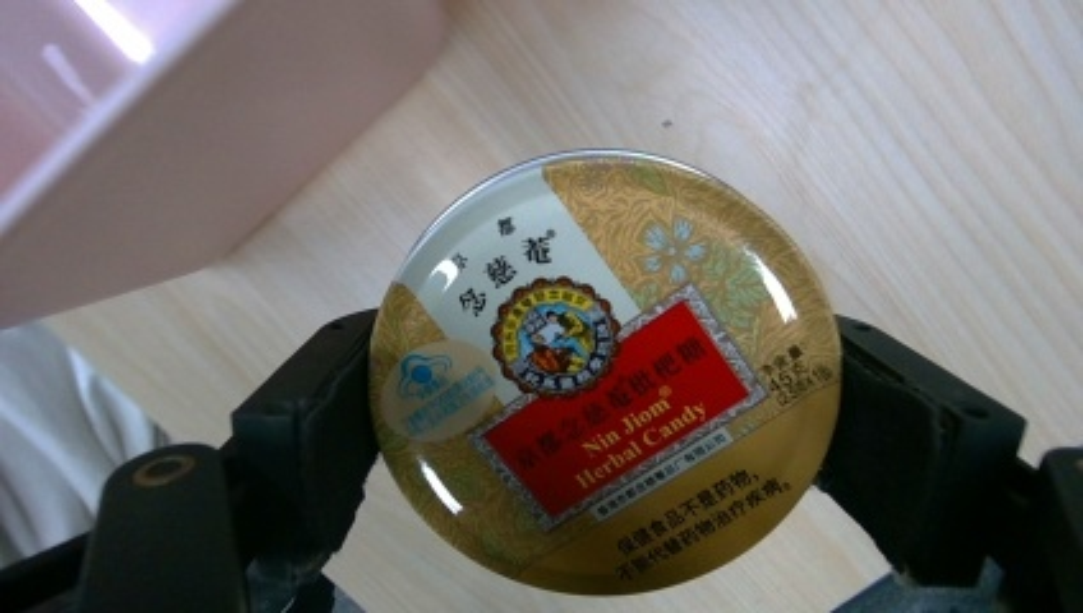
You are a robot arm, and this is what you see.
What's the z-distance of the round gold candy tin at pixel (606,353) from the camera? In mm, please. Approximately 70 mm
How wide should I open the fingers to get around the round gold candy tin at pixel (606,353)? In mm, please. Approximately 60 mm
